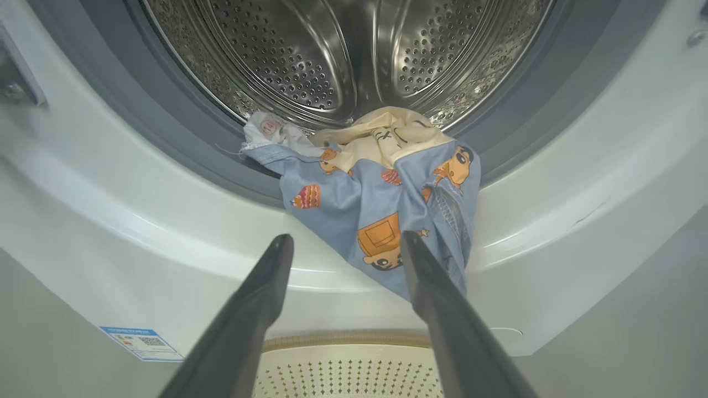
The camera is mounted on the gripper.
the spot at pixel (570, 19) vs the spot at pixel (545, 224) closest:
spot at pixel (570, 19)
blue label (x, y):
(141, 341)
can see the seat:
no
